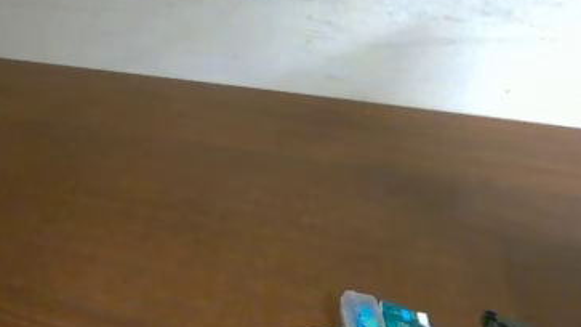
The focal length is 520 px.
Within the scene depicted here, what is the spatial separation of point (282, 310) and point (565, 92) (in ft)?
1.425

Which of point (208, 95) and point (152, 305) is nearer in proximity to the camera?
point (152, 305)

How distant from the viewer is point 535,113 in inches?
24.14

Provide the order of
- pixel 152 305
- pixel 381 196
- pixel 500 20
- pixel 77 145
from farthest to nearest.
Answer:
pixel 500 20 > pixel 77 145 > pixel 381 196 > pixel 152 305

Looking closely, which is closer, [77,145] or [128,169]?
[128,169]

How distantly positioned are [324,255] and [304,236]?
0.025 m

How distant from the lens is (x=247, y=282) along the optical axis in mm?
354

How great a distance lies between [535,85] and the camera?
0.599 m

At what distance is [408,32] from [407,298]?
13.45 inches

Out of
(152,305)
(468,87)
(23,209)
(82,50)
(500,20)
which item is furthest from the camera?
(82,50)

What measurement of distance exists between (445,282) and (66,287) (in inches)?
10.19

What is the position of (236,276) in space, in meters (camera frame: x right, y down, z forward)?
(-0.039, 0.078, 0.360)

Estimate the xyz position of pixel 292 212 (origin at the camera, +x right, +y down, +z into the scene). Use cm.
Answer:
(0.0, 4.0, 43.0)

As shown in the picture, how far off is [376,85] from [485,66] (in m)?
0.118

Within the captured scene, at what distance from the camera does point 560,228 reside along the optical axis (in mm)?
436

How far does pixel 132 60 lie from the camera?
67.7 cm

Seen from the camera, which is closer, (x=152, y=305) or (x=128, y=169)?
(x=152, y=305)

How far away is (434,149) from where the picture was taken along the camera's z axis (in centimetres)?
54.3

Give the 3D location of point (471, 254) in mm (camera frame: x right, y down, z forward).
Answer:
(132, 67, 400)

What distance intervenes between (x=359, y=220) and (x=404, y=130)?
0.593ft

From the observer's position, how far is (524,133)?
588mm

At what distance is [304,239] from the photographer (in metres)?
0.402

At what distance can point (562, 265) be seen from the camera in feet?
1.301
